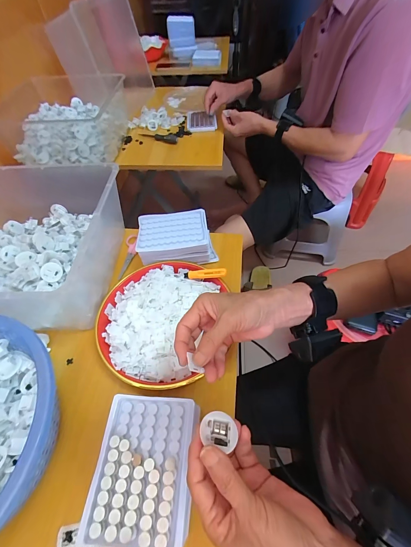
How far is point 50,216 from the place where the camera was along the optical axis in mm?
550

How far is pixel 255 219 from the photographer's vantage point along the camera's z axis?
0.858 meters

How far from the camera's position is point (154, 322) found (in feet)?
1.315

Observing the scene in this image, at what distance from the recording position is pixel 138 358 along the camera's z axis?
0.380 meters

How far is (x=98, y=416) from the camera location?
0.389m

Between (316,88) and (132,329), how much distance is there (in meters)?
0.798

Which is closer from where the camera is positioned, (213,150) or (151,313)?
(151,313)

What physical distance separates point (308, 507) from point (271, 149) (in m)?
0.830

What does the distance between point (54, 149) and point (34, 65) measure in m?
0.453

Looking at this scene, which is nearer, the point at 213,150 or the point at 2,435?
the point at 2,435

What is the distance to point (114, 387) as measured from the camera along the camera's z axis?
40.6 centimetres

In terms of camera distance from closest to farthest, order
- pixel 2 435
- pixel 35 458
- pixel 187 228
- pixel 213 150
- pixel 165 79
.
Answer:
pixel 35 458 < pixel 2 435 < pixel 187 228 < pixel 213 150 < pixel 165 79

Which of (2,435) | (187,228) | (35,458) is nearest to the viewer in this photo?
(35,458)

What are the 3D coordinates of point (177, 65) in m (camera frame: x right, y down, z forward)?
(-0.116, -0.880, 1.101)

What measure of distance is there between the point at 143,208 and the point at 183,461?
96.2 centimetres

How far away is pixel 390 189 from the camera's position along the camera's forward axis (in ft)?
5.397

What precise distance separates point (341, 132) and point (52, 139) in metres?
0.746

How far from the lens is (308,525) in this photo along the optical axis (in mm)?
190

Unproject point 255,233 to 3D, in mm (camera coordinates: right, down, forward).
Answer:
(162, -129, 842)

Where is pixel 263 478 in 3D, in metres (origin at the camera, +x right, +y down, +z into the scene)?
(0.051, 0.181, 0.231)

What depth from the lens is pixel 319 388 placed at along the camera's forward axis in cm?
36.3

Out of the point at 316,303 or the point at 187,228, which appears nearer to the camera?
the point at 316,303

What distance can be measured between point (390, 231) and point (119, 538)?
2.186 m
